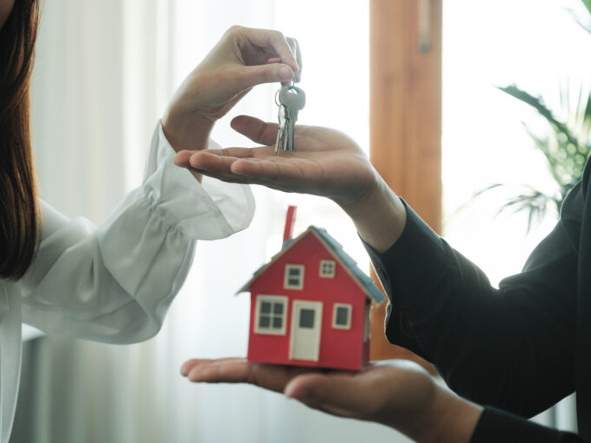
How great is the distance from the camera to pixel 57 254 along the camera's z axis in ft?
3.37

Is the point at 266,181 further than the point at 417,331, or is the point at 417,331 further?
the point at 417,331

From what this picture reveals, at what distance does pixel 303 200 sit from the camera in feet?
6.30

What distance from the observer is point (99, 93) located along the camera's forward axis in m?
1.87

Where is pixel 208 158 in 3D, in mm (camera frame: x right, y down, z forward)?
(-89, -64, 619)

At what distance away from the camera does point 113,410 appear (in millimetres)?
1854

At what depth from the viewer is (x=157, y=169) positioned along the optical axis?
3.02 feet

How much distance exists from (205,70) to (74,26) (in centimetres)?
123

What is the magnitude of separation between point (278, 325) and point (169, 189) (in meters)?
0.37

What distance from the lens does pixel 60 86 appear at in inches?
73.4

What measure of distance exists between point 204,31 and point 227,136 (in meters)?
0.34

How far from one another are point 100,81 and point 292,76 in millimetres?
1316

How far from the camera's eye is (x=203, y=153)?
623 mm

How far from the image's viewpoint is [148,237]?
946 millimetres

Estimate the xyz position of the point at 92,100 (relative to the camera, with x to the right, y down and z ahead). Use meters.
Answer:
(-0.63, -0.37, 1.87)

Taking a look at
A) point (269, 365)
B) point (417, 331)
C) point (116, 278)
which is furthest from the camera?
point (116, 278)

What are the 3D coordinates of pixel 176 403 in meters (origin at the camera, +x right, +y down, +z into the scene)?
(-0.36, 0.55, 1.85)

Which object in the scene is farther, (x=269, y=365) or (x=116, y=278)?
(x=116, y=278)

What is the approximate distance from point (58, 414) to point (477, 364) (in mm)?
1467

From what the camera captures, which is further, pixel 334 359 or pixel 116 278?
pixel 116 278

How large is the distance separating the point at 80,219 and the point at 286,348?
1.99 ft

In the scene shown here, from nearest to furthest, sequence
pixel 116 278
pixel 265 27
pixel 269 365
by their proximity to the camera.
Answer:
pixel 269 365 < pixel 116 278 < pixel 265 27

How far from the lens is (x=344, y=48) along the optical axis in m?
1.92
